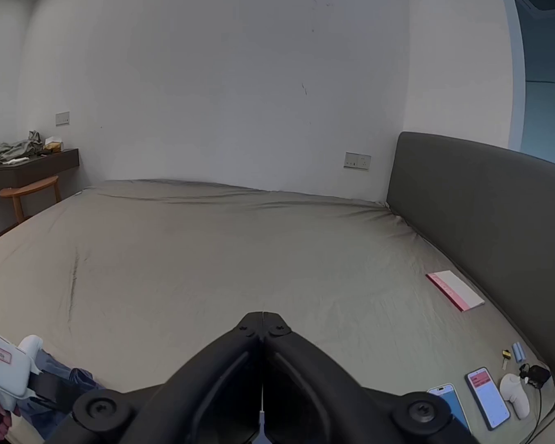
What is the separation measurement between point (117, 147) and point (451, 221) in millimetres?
1973

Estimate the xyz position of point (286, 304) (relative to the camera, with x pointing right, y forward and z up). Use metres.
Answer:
(0.024, 0.564, -0.207)

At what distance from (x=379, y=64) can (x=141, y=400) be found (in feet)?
5.47

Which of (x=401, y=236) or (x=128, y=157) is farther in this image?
(x=128, y=157)

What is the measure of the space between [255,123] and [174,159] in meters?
0.56

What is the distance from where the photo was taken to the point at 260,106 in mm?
1255

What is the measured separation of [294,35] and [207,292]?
1411 millimetres

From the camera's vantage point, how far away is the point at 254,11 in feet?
3.30

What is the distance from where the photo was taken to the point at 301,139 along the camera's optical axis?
1343 millimetres

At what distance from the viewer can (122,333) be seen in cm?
38.7

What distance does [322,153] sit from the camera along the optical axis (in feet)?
4.52

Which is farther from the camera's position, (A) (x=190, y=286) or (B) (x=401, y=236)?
(B) (x=401, y=236)

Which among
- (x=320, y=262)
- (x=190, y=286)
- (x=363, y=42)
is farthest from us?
(x=363, y=42)

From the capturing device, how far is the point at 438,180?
0.93 meters

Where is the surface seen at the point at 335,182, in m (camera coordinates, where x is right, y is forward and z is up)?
(0.375, 1.451, 0.254)

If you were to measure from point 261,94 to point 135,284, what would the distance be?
1184 mm

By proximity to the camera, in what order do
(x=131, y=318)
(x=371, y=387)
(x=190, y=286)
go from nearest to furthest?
(x=371, y=387)
(x=131, y=318)
(x=190, y=286)

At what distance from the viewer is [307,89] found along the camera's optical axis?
4.007 feet

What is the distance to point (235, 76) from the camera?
1.17 metres

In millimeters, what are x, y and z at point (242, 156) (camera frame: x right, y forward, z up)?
(-213, 1368, 401)

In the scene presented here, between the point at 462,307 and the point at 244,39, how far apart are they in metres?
1.64

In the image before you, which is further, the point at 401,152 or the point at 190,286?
the point at 401,152

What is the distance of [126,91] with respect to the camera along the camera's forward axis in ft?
3.76
